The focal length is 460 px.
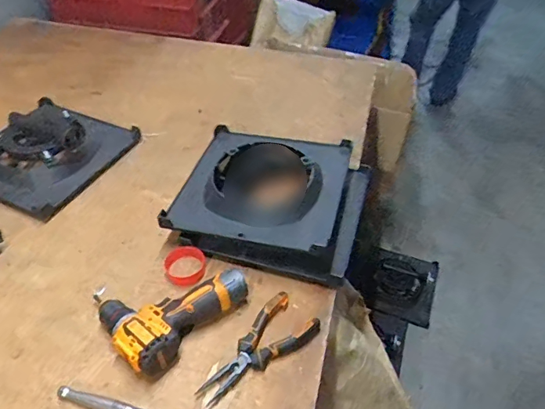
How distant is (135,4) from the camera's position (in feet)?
5.121

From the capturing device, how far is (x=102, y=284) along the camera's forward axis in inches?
30.36

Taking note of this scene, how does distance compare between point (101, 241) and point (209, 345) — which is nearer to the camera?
point (209, 345)

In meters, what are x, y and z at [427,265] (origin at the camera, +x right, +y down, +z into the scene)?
(0.598, 0.235, 1.764)

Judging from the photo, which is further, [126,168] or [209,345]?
[126,168]

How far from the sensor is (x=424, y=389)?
1.639 meters

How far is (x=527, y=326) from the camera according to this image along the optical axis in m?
1.670

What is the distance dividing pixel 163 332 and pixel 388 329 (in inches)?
44.33

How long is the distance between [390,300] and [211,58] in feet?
3.389

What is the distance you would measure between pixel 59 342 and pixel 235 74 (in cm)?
80.9

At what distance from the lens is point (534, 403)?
5.109ft

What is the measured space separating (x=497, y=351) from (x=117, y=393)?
1452mm

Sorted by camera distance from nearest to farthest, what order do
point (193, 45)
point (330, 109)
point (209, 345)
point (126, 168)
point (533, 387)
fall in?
point (209, 345) → point (126, 168) → point (330, 109) → point (193, 45) → point (533, 387)

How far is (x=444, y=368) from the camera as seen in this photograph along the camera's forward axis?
164.4 centimetres

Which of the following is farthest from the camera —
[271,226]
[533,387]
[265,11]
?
[265,11]

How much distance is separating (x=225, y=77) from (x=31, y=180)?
56.0 cm

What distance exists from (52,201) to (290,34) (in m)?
1.454

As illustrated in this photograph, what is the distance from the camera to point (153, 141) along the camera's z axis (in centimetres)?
103.0

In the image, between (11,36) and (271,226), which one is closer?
(271,226)

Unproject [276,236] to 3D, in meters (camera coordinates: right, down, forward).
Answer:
(0.006, 0.054, 0.772)

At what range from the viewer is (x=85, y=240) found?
2.750 ft

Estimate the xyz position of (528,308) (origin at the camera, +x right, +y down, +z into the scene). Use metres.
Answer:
(0.960, 0.390, 1.713)

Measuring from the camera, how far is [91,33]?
1507 mm
